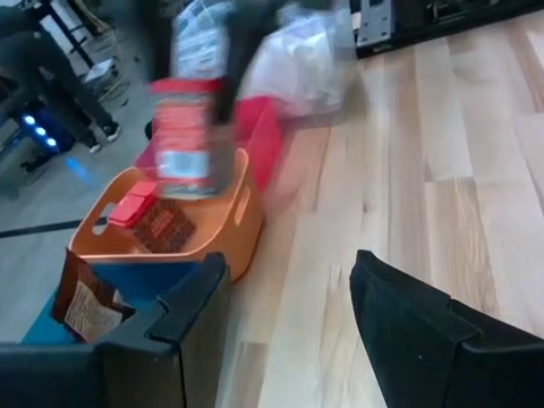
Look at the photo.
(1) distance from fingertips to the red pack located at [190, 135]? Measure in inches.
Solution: 6.2
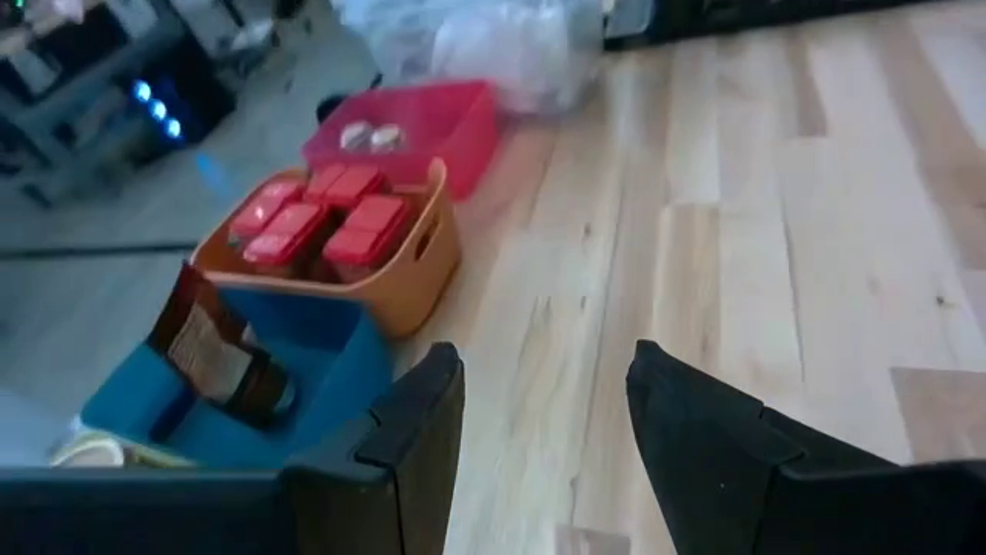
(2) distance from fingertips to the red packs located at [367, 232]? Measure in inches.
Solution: 11.2
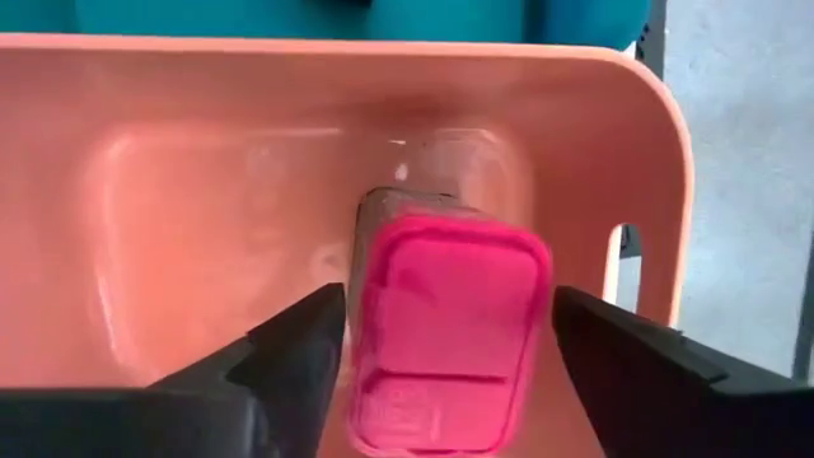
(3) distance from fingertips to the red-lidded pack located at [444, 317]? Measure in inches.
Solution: 0.3
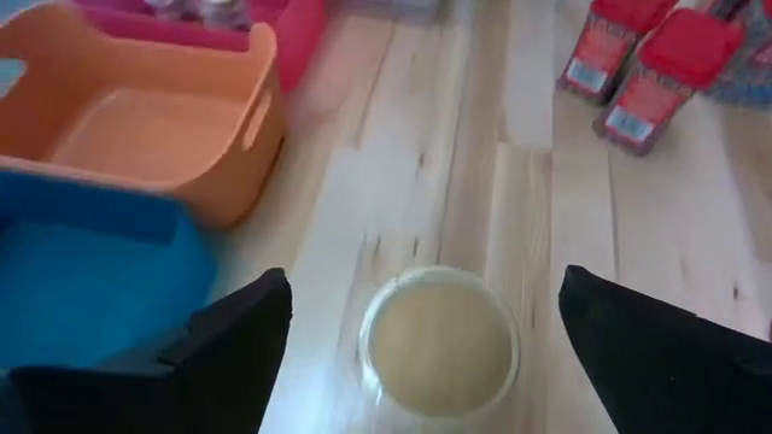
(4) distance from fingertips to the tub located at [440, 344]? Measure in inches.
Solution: 1.5
